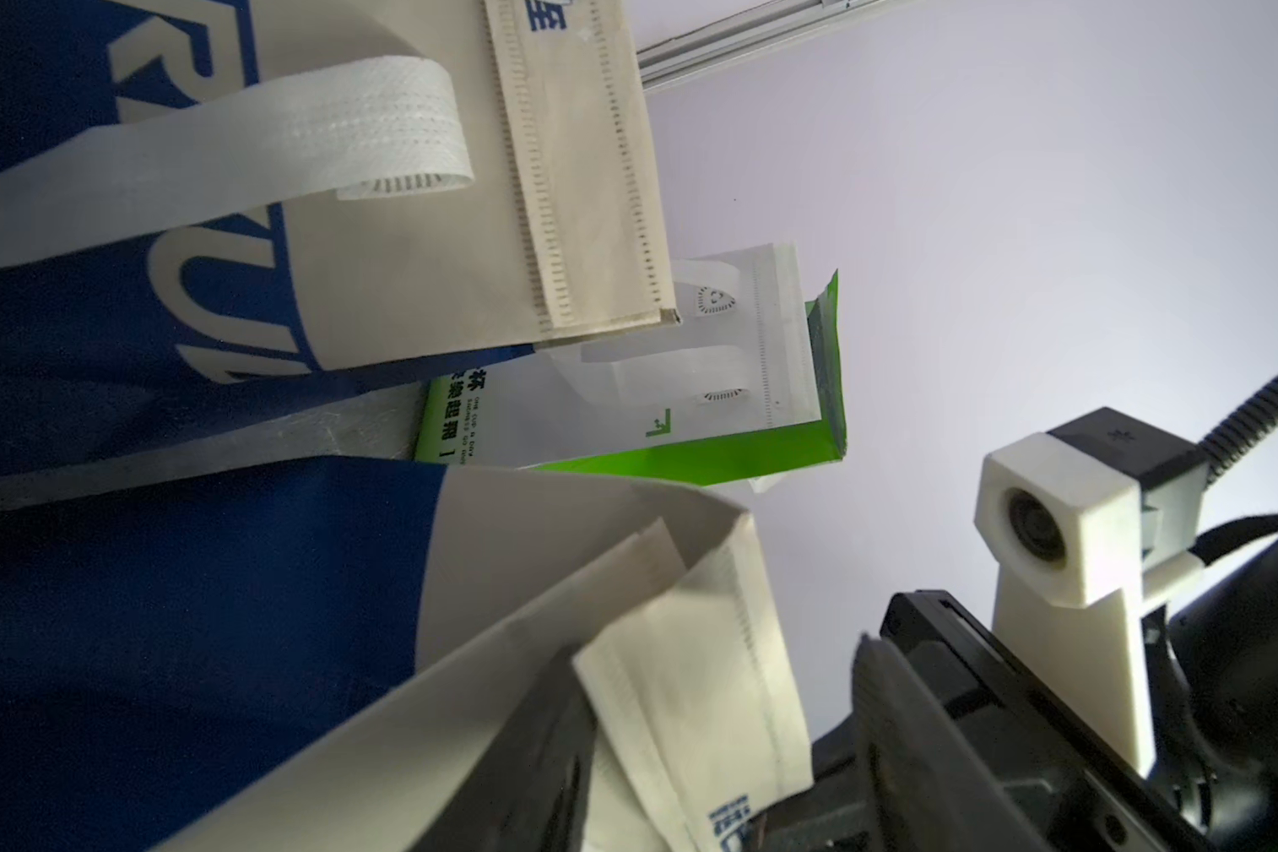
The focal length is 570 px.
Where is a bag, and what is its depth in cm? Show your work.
Position in the image: (709, 399)
Edge pixels: (425, 415), (838, 349)
Apparent size = sqrt((838 - 425)^2 + (415 - 349)^2) = 418 px
Physical size ≈ 25.9 cm
Depth = focal length * physical size / apparent size = 570 * 25.9 / 418 = 35.3 cm
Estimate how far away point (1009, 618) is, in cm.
15.4
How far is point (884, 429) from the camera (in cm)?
69.1
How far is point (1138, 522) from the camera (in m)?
0.113
